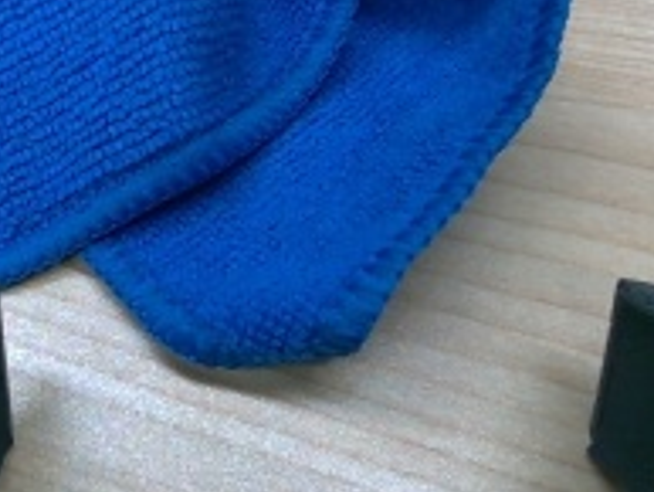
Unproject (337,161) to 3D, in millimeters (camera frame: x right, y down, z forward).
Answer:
(1, -13, 119)

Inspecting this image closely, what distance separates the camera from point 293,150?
12.0 cm

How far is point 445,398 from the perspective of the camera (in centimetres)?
10.6

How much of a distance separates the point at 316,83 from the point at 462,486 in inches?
2.64

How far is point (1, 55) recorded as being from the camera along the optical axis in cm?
10.9

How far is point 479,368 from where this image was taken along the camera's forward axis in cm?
10.9

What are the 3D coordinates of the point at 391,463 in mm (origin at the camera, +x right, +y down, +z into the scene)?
(8, 30, 101)

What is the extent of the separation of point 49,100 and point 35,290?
0.03m

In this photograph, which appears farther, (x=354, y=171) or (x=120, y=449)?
(x=354, y=171)

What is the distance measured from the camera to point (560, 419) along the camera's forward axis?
0.11m

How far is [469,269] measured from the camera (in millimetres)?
118

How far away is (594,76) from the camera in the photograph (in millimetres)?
141

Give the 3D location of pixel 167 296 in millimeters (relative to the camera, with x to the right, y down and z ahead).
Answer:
(-23, 7, 105)

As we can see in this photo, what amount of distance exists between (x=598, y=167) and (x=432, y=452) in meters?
0.06

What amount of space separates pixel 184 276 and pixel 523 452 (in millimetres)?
54

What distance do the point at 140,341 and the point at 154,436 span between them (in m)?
0.01

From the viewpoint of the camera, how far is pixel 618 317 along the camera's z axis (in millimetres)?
87

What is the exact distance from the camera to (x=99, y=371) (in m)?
0.10

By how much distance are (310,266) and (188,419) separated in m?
0.03
